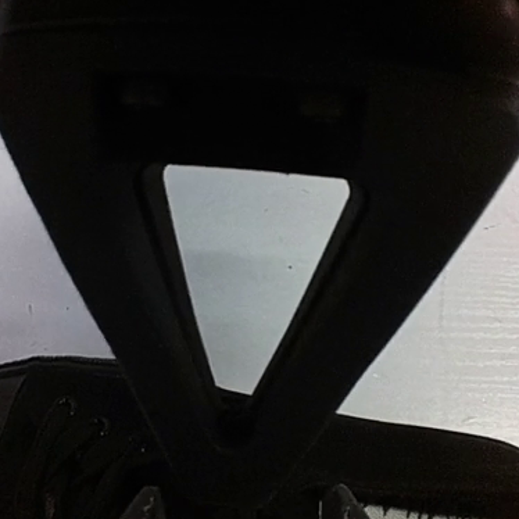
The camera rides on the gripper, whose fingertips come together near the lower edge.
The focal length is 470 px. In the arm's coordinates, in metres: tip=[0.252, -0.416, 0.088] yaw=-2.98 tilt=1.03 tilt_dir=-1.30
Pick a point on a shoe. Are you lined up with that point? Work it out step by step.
Shoe: at (40, 446)
Where the gripper would land if it went straight down: (250, 502)
Offset right in the picture ≈ -0.082 m
Offset up in the picture ≈ 0.018 m
Picture right, in the arm's axes = (cos(yaw), sin(yaw)) = (cos(-2.98), sin(-2.98)) = (-0.987, -0.161)
Picture up, in the arm's axes = (-sin(yaw), cos(yaw)) = (0.161, -0.987)
Move = offset right × picture right + offset up × picture up = -0.082 × (-0.987, -0.161) + 0.018 × (0.161, -0.987) = (0.084, -0.005) m
Target = tip + move = (0.252, -0.416) + (0.084, -0.005) = (0.336, -0.421) m
Distance to move = √(0.084² + (-0.005)²) = 0.084 m
Lined up (within 0.02 m)? 0.084 ≥ 0.02, so no
